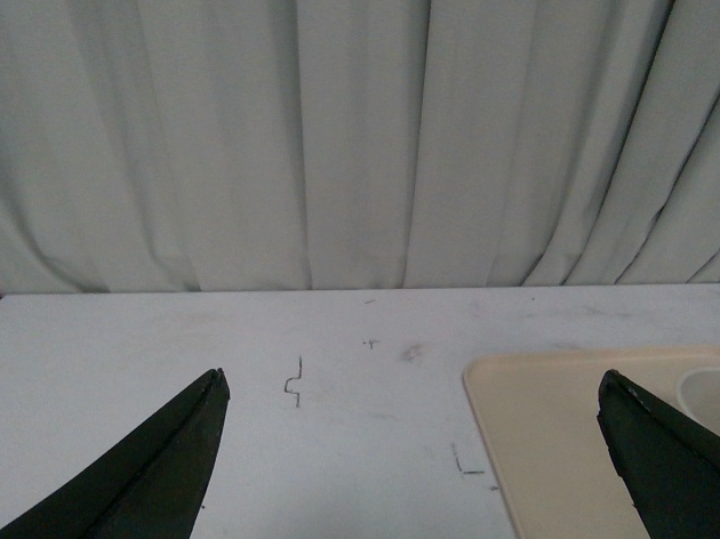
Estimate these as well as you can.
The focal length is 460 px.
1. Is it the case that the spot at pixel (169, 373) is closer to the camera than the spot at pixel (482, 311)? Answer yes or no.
Yes
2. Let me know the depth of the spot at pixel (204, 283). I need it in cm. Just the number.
57.0
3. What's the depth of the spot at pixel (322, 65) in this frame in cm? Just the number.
41.9
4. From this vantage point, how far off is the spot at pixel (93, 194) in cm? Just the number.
48.4
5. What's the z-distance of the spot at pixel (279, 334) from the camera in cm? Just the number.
52.0
